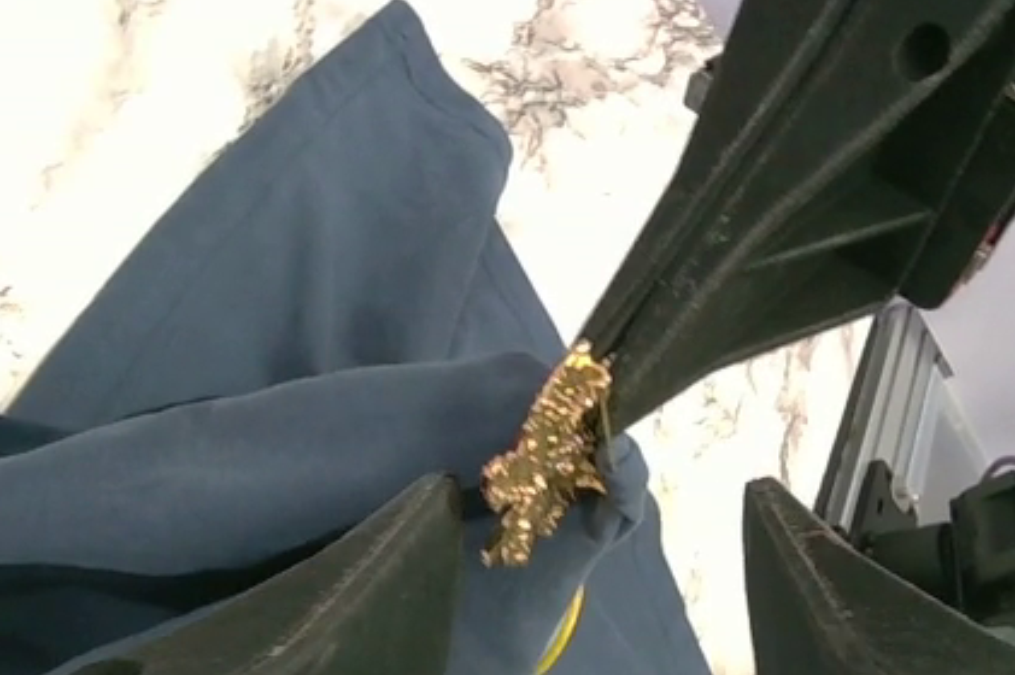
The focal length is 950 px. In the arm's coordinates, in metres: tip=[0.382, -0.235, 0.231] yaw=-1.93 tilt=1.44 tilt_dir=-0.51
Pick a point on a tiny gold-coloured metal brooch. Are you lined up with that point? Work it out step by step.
Tiny gold-coloured metal brooch: pixel (534, 480)
Where the gripper would land if it went straight down: (553, 512)
Error right in the picture ≈ -0.011 m
Error up in the picture ≈ 0.000 m
Picture right, in the arm's axes = (cos(yaw), sin(yaw)) = (cos(-1.93), sin(-1.93)) = (-0.352, -0.936)
Picture up, in the arm's axes = (-sin(yaw), cos(yaw)) = (0.936, -0.352)
Move = error right × picture right + error up × picture up = -0.011 × (-0.352, -0.936) + 0.000 × (0.936, -0.352) = (0.004, 0.010) m
Goal = tip + move = (0.382, -0.235) + (0.004, 0.010) = (0.386, -0.225) m
Distance to move = √(0.004² + 0.010²) = 0.011 m
Lined up (within 0.02 m)? 0.011 < 0.02, so yes
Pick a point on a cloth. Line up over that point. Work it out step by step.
Cloth: pixel (326, 329)
Where the gripper would land if it went straight down: (553, 512)
Error right in the picture ≈ 0.050 m (measured in the arm's xy plane; from this camera angle, the point appears left of the landing spot)
Error up in the picture ≈ 0.132 m
Picture right, in the arm's axes = (cos(yaw), sin(yaw)) = (cos(-1.93), sin(-1.93)) = (-0.352, -0.936)
Picture up, in the arm's axes = (-sin(yaw), cos(yaw)) = (0.936, -0.352)
Move = error right × picture right + error up × picture up = 0.050 × (-0.352, -0.936) + 0.132 × (0.936, -0.352) = (0.106, -0.093) m
Goal = tip + move = (0.382, -0.235) + (0.106, -0.093) = (0.488, -0.328) m
Distance to move = √(0.106² + (-0.093)²) = 0.141 m
Lined up before moving (within 0.02 m)? 0.141 ≥ 0.02, so no
